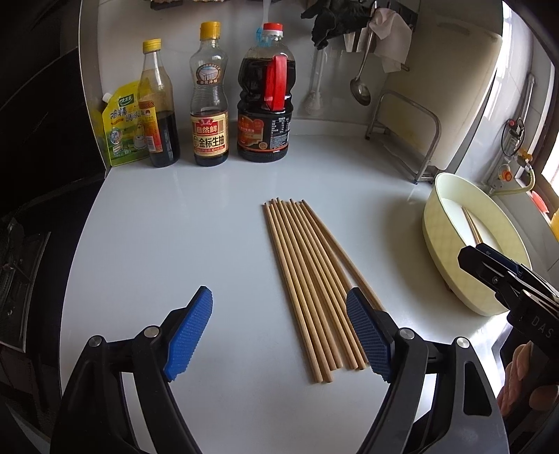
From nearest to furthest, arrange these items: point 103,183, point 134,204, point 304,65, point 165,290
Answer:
1. point 165,290
2. point 134,204
3. point 103,183
4. point 304,65

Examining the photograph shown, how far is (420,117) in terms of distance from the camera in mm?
349

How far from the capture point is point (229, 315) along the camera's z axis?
202 millimetres

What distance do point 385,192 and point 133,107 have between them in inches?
21.38

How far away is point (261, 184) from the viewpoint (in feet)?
1.125

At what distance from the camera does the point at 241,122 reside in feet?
1.110

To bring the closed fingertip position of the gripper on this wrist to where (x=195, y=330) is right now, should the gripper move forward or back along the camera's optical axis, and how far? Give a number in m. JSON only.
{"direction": "back", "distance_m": 0.045}

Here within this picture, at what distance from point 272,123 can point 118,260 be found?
0.316 metres

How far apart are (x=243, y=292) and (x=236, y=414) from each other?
12.9 cm

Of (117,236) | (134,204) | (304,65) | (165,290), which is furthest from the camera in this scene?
(304,65)

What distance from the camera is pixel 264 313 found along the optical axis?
208 millimetres

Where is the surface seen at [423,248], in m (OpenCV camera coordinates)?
(0.232, 0.024, 0.289)

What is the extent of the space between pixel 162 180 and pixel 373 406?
44.5 centimetres

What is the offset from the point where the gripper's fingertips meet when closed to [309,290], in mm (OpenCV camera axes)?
(33, 27, 95)

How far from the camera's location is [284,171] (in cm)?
37.4

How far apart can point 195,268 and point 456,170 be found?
57.5cm

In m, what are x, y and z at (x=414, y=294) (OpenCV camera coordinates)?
(0.179, 0.081, 0.234)

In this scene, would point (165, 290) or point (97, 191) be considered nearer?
point (165, 290)

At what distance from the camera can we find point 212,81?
0.252 m

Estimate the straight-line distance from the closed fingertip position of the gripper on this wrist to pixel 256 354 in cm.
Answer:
9.6

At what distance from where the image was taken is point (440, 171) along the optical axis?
39.8 cm

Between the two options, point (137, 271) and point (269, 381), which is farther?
point (137, 271)

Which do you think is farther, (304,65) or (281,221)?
(304,65)

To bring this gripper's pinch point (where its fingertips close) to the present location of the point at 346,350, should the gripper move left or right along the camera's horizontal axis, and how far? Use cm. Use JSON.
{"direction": "right", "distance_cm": 6.7}

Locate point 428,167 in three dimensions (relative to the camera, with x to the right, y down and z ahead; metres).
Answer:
(0.363, -0.159, 0.411)

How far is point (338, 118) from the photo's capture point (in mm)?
491

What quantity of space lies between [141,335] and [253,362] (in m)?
0.139
